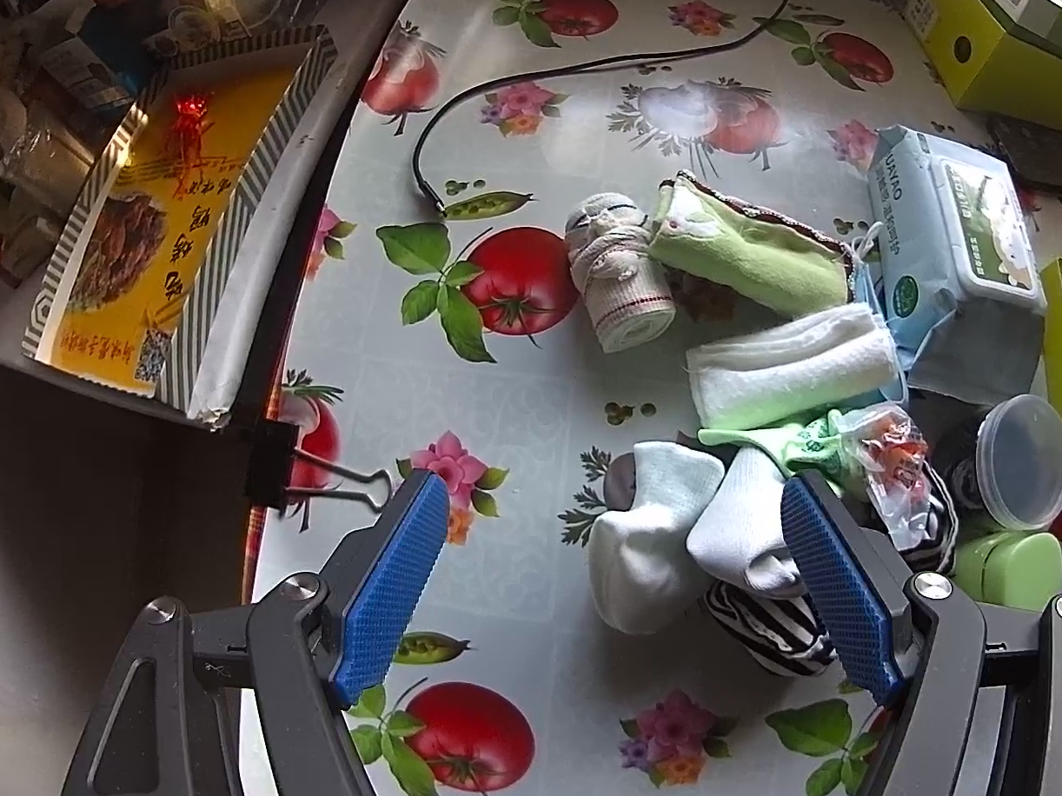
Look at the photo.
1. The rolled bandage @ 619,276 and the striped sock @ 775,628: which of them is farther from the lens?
The rolled bandage.
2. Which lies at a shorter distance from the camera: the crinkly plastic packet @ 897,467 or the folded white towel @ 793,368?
The crinkly plastic packet.
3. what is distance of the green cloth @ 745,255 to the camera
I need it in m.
0.257 meters.
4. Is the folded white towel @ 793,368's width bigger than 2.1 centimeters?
Yes.
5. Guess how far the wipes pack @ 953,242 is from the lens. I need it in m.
0.243 meters.
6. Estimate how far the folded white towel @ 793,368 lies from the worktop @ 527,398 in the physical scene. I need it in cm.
13.5 centimeters.
